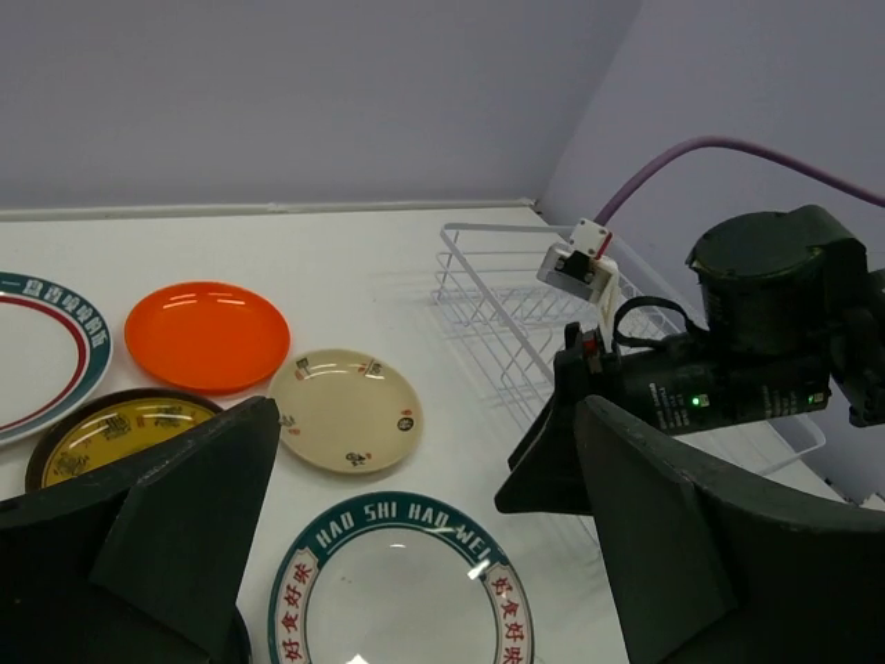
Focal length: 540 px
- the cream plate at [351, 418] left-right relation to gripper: left
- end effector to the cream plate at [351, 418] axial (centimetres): 19.3
